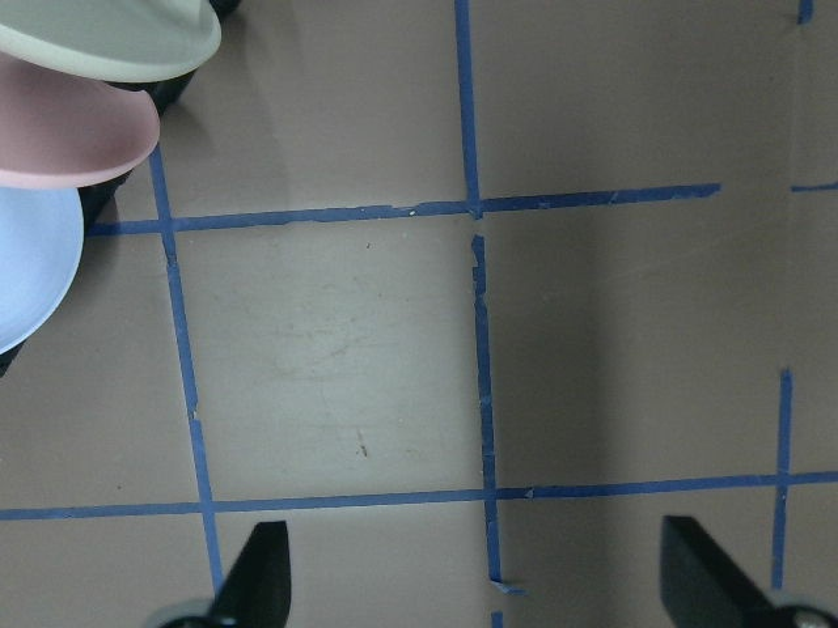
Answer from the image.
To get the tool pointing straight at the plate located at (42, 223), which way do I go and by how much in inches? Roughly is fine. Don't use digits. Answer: Left: twelve inches, up: four inches.
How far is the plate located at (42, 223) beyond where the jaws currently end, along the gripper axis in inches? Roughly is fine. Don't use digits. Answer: Twelve inches.
